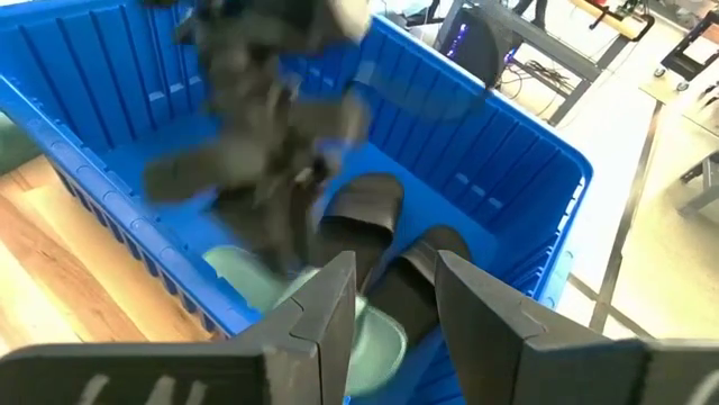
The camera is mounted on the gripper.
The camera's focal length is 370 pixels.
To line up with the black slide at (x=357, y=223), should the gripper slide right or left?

left

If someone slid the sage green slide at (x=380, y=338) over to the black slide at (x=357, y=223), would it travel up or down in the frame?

up

